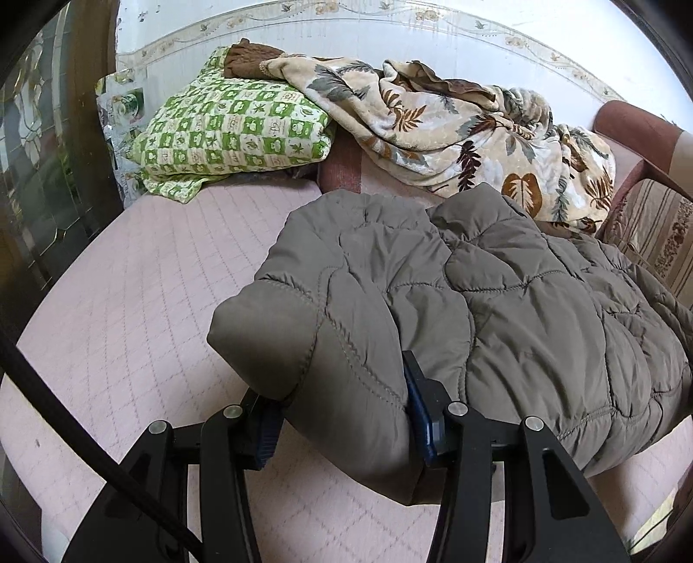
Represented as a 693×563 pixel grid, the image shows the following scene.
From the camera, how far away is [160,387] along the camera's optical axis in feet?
0.696

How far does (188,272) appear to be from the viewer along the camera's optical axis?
34.8cm

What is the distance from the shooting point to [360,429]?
0.082 metres

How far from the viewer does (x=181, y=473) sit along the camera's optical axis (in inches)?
2.15

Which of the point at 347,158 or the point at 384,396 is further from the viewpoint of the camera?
the point at 347,158

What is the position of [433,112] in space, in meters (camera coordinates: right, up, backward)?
(0.204, 0.408, -0.495)

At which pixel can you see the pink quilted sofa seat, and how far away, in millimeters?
(143,295), 306 millimeters

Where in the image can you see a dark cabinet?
(39, 173)

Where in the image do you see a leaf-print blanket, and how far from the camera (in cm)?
[455,126], 47.4 cm

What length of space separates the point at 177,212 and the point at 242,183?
6.57 inches

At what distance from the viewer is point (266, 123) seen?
0.417 metres

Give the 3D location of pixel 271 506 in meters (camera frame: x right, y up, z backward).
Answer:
(-0.056, -0.165, -0.148)

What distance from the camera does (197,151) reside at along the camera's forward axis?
17.83 inches

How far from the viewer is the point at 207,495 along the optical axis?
41 mm

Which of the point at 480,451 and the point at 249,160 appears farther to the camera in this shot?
the point at 249,160

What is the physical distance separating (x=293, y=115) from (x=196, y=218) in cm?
27.3

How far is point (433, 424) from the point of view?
70 millimetres

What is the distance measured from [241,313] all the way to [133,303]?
0.345 meters

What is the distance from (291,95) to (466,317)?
513mm

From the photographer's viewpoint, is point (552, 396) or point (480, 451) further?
point (552, 396)

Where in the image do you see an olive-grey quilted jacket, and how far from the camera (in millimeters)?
(498,303), 135 millimeters

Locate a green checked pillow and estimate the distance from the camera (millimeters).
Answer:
(234,130), 427 millimeters
